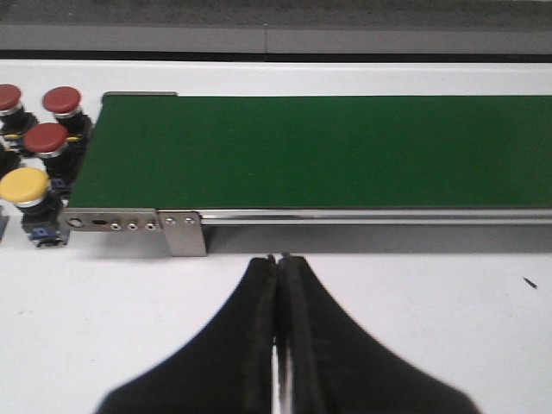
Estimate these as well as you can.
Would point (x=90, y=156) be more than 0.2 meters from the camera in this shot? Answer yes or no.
Yes
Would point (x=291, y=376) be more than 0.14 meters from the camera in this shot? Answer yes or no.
No
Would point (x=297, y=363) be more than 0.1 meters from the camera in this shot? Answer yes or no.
No
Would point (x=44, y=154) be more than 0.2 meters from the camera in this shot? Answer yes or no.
Yes
